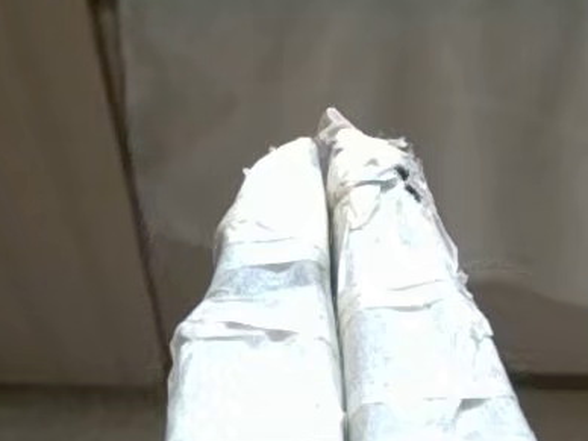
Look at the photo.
Which is nearest the camera out of point 268,29 and point 458,179?
Point 268,29.
Tell me the distance between the camera and point 549,303.
0.60 metres.
Estimate how far from the lens point 84,81 is.
0.40 metres.
Find the distance between point 105,108 and the camera.
0.42 metres.
Which is more close to camera, point 541,326 or point 252,62?
Point 252,62.
Find the distance between point 541,326 and point 84,81.
0.36 metres.
